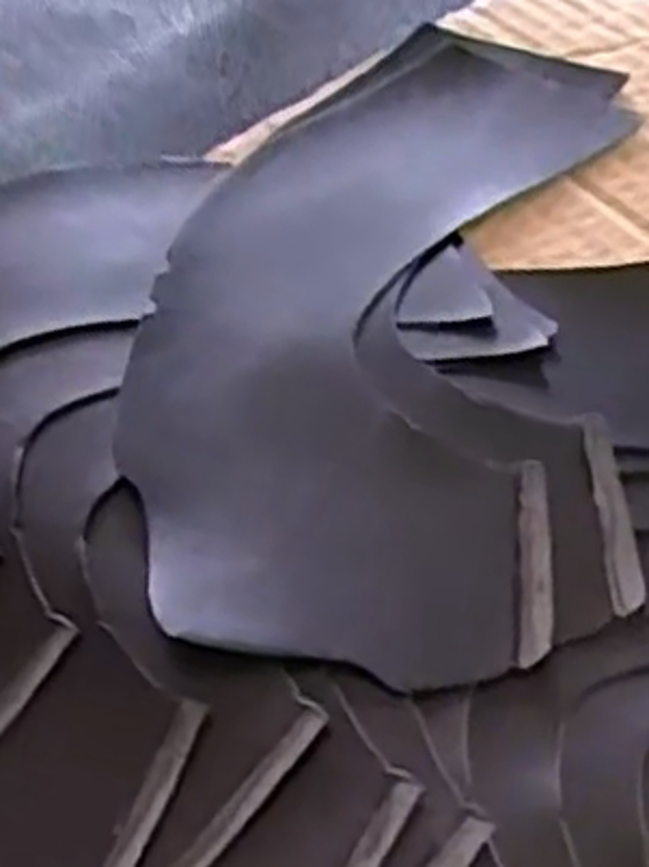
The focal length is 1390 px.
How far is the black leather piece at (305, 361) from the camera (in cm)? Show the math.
Edge pixels: (425, 27), (425, 692)
Physical size ≈ 15.6 cm
Size in the image = 692 - 27 = 665 px
Depth = focal length · physical size / size in the image = 1390 · 15.6 / 665 = 32.6 cm
